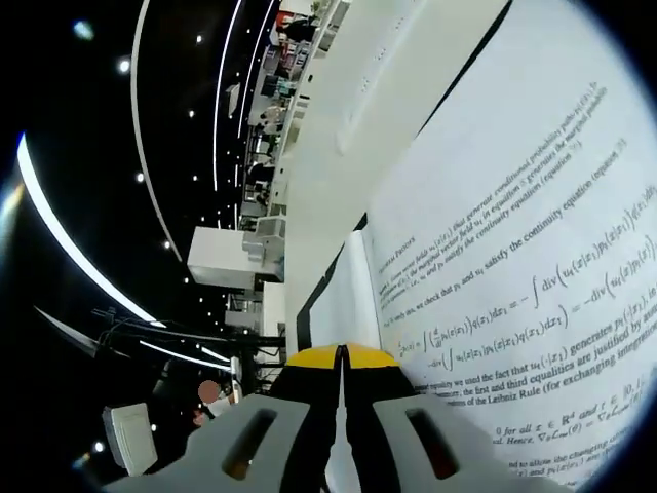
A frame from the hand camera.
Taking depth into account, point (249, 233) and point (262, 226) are 68.3cm apart.
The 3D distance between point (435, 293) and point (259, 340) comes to 62.0cm.
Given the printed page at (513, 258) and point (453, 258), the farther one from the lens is point (453, 258).
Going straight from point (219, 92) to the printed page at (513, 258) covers 547.5cm.
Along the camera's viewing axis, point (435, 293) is 6.9cm out.
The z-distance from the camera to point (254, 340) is 56.0cm.
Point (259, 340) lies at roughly 57.2cm from the camera.
